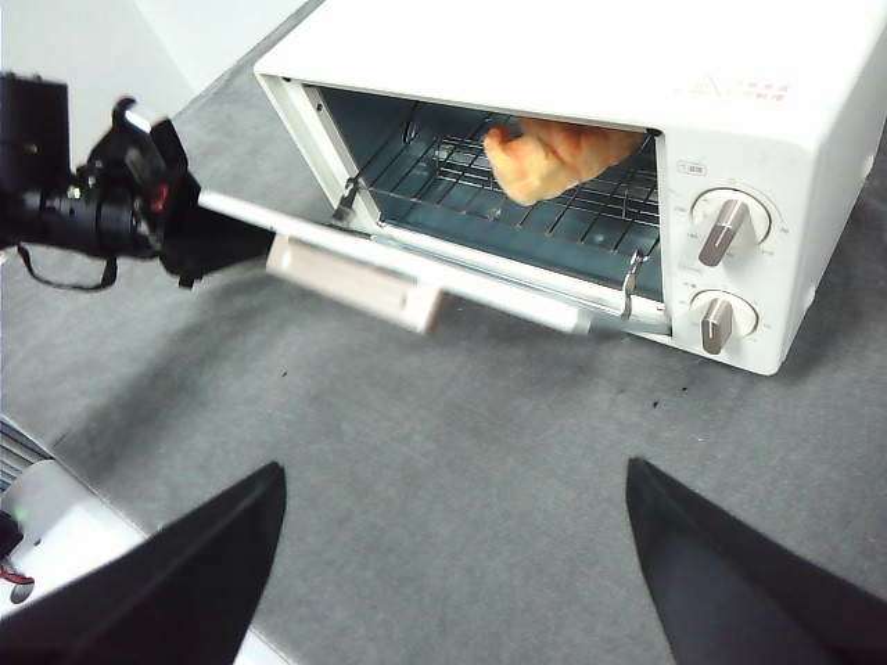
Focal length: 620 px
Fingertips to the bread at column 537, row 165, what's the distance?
27.3 cm
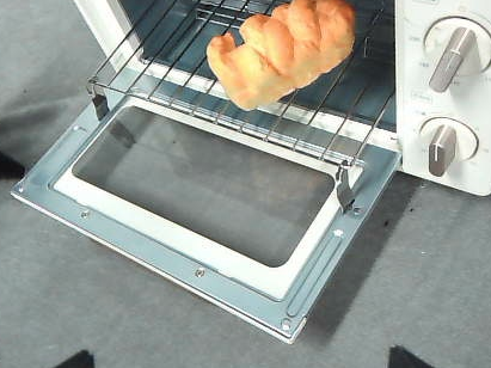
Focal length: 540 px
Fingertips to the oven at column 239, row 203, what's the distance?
34.2 cm
